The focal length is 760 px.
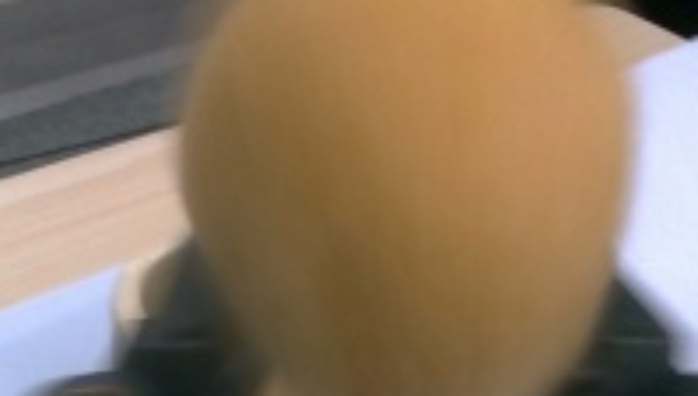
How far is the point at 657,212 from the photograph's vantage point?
15.48 inches

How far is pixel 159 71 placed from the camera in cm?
167.7

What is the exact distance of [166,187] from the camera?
37.2 centimetres

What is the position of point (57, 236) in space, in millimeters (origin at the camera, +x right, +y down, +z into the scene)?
(-129, 17, 330)

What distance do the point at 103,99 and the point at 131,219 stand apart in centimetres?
129.6

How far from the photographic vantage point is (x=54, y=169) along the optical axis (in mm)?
372

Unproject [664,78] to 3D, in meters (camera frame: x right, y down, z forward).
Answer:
(0.207, -0.078, 0.516)

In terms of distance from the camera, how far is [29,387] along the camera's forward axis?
248 millimetres

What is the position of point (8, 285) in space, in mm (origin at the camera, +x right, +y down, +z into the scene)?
(-140, 36, 303)

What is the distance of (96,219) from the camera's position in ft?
1.13

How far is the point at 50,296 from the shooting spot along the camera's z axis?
0.921 ft

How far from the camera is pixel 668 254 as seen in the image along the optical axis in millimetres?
367

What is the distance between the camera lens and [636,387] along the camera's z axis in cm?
7.4
